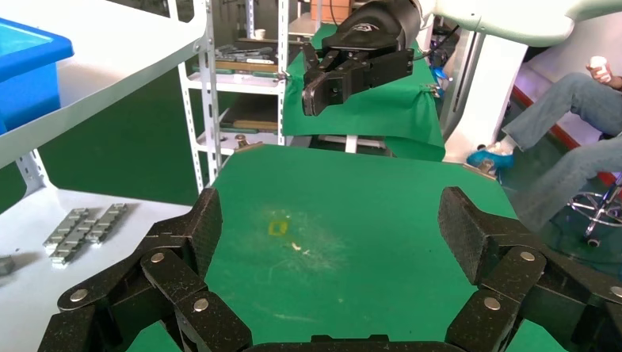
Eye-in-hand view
Camera-to-point at (425, 225) range?
64.0 centimetres
Compare the depth of the point at (124, 283) and the point at (368, 212). Which is farther?
The point at (368, 212)
The point at (93, 78) and the point at (267, 47): which of them is farther from the lens?
The point at (267, 47)
Does the point at (234, 218) sit beyond the 35 centimetres mark from the camera?
Yes
How far away does the point at (197, 83) sit from the point where this was shot?
165.4 centimetres
